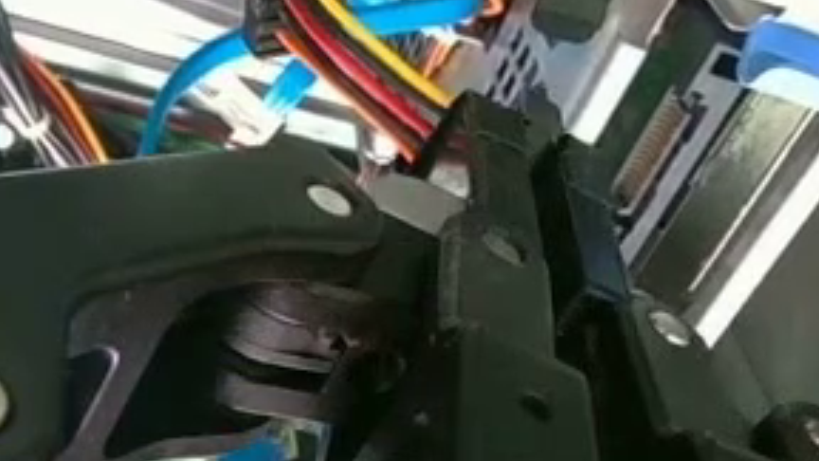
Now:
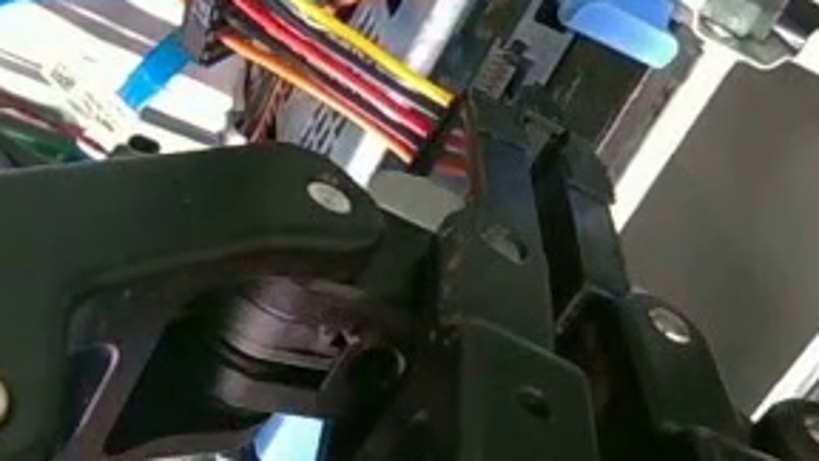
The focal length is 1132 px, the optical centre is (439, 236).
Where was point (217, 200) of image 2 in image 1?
on the gripper
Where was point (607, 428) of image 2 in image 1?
on the gripper
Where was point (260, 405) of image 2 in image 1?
on the gripper
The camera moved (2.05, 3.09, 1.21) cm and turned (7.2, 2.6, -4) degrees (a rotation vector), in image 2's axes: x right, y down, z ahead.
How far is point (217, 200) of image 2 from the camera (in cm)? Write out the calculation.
In image 1: it moves with the camera, so can't triangulate
Depth by eye ≈ 10.5 cm
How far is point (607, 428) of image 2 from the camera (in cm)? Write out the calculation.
In image 1: it moves with the camera, so can't triangulate
Depth by eye ≈ 11.9 cm
